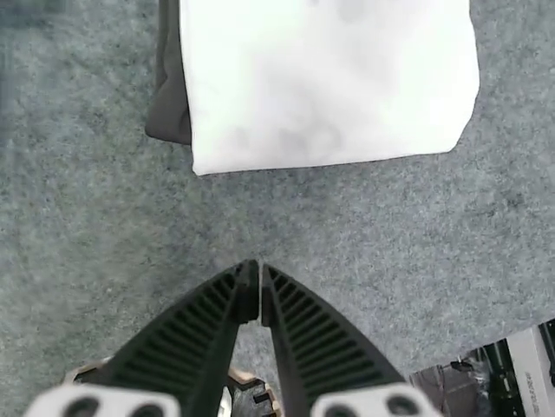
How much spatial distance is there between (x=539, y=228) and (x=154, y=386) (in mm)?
296

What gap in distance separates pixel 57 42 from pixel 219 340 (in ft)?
0.699

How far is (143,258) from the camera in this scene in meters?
0.251

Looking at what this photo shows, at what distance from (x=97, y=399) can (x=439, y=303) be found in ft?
0.856

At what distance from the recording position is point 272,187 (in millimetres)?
255

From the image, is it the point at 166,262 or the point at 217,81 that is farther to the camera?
the point at 166,262

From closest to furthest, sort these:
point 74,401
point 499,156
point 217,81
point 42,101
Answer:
point 74,401
point 217,81
point 42,101
point 499,156

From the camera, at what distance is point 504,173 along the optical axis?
0.275m

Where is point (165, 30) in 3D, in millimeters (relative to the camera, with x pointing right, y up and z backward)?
(-66, 98, -216)

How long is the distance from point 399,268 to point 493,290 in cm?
7.6

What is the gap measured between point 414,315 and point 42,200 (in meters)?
0.258

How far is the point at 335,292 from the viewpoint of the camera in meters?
0.272

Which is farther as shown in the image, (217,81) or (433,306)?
(433,306)

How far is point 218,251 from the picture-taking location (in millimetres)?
257

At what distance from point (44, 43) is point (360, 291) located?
9.81 inches

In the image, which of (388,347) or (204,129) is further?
(388,347)

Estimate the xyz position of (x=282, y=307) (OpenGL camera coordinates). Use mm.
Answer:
(-1, -28, -112)

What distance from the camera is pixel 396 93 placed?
7.68 inches

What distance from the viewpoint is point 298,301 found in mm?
114

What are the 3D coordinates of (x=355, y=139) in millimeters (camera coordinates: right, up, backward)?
(36, 36, -201)

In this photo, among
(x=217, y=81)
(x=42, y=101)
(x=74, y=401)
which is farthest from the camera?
(x=42, y=101)

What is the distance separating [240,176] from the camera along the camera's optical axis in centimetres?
25.1

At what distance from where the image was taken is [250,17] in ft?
0.609
